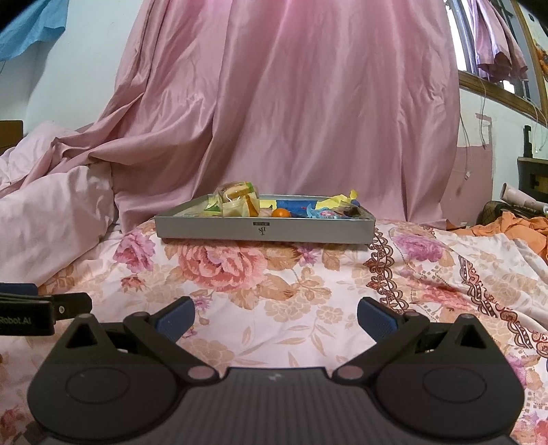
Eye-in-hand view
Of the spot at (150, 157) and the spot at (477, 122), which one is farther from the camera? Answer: The spot at (477, 122).
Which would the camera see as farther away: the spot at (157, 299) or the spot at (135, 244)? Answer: The spot at (135, 244).
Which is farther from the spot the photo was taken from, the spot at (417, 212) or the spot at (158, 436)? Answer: The spot at (417, 212).
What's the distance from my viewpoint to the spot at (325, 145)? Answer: 61.6 centimeters.
